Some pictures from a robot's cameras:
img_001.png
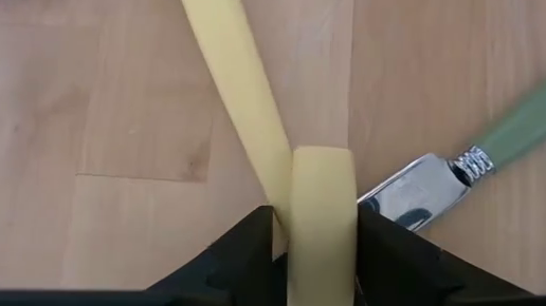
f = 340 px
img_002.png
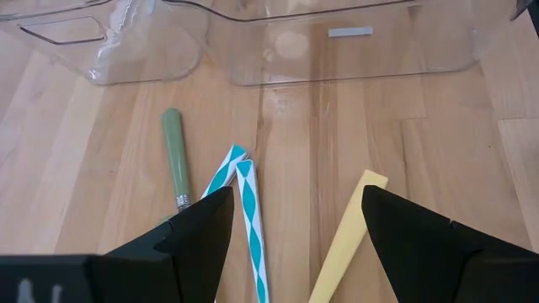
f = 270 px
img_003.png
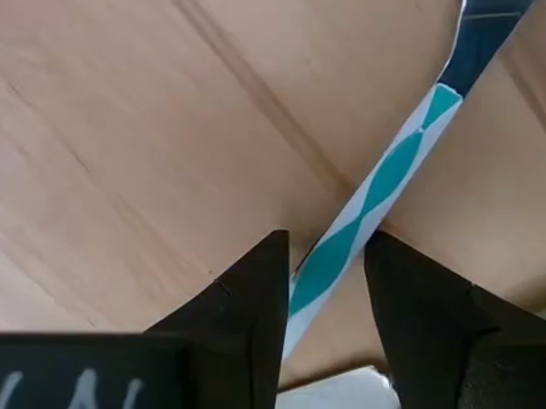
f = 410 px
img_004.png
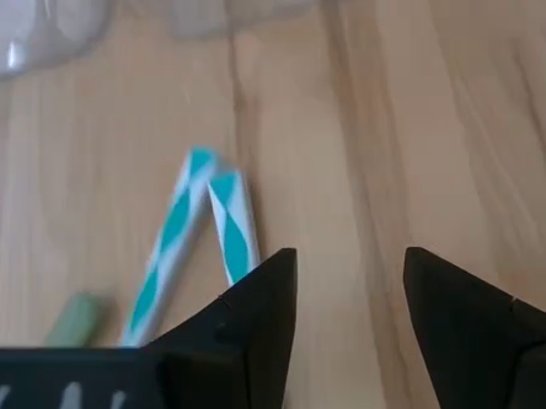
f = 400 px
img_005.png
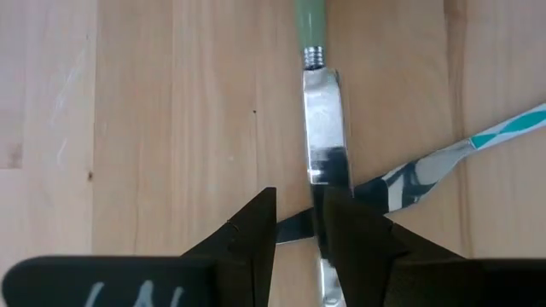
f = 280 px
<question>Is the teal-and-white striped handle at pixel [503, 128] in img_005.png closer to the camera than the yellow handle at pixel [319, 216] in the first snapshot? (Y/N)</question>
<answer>N</answer>
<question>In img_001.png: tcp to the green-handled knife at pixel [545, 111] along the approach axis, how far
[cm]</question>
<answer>0.8</answer>
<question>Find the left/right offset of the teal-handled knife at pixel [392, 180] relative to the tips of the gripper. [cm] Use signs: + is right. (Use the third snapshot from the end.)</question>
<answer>+1.1</answer>
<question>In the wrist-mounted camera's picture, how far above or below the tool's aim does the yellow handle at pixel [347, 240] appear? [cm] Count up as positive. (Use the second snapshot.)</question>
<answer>-7.0</answer>
